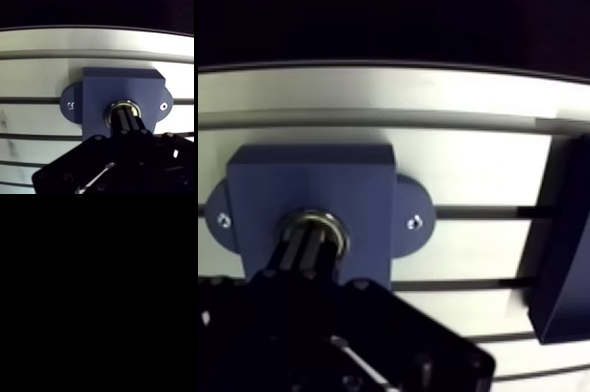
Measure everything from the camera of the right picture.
Input: How far away does point <480, 242> sit from the point where this was shot? Round it.
Output: 22 cm
Input: Please tell me the depth of point <582, 251> as seen from the camera. Round it.
Output: 22 cm
Input: What's the spatial distance between point <499, 343> and point <582, 251>? Round it.
Output: 9 cm
Input: whats closer to the camera point <525, 295> or point <480, 362>
Output: point <480, 362>
Input: For point <270, 75> and point <499, 343>, whose distance to the camera is larger?
Output: point <499, 343>
